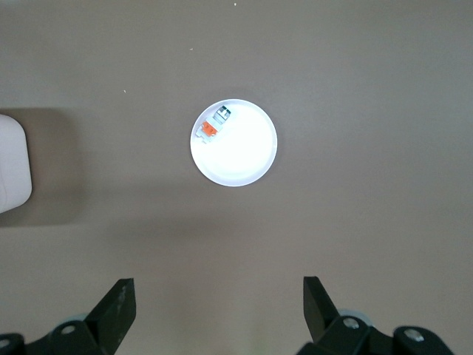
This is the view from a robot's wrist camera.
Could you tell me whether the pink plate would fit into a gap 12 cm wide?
no

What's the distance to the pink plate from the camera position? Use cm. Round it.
63 cm

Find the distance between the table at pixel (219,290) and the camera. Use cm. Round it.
67 cm

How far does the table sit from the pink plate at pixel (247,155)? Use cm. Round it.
32 cm

